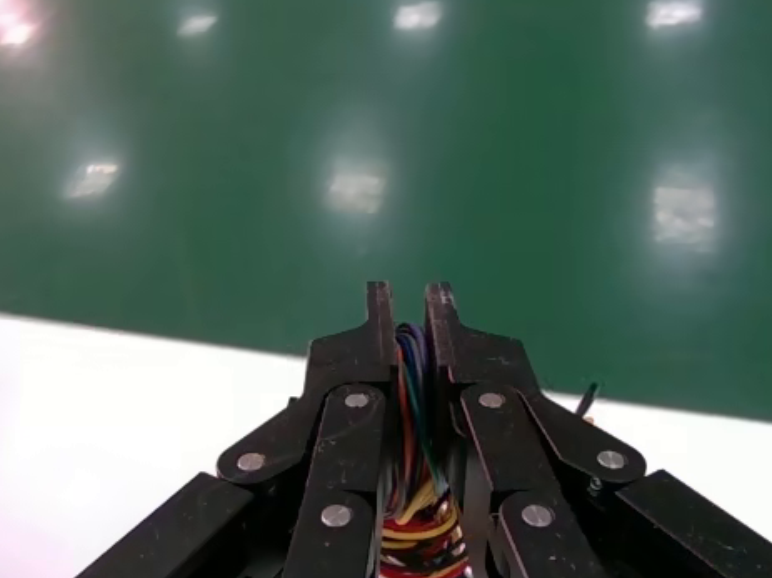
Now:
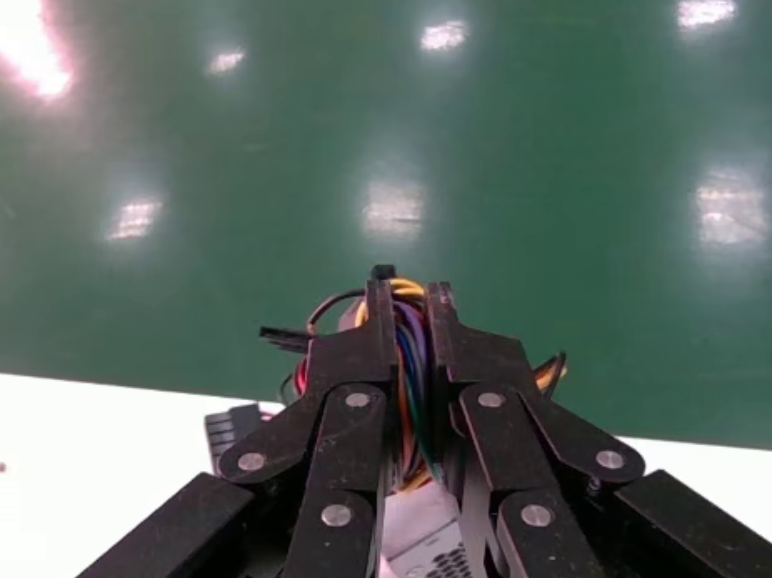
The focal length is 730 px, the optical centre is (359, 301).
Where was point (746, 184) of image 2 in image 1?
[692, 181]
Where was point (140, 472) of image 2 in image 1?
[106, 405]
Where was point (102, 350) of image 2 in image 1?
[58, 305]
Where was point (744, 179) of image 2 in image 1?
[691, 176]
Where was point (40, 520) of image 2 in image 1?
[7, 445]
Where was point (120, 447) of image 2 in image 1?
[87, 382]
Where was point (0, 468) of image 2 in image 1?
out of view
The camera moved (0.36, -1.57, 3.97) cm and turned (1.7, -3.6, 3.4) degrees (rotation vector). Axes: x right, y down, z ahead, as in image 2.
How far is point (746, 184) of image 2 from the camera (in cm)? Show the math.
Same point in image 1: (692, 181)
Lens distortion: small
With the camera's turn undone = (692, 181) rotated by (-1.7, 3.6, -3.4) degrees = (740, 178)
Shift in x = 740 - 746 = -6 px, too small to triangulate
Depth by eye ≈ 149.8 cm
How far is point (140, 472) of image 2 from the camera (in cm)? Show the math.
Same point in image 1: (106, 405)
Lens distortion: small
With the camera's turn undone = (106, 405) rotated by (-1.7, 3.6, -3.4) degrees = (162, 438)
Shift in y = 438 - 472 = -34 px
Pixels from centre = 438 - 301 = 137 px
Depth = (focal length * move down - pixels from centre * move ahead) / shift = (730 * (-1.57) - 137 * 3.97) / (-34) = (-1146.1 - 543.89) / (-34) = -1689.99 / (-34) = 49.7 cm
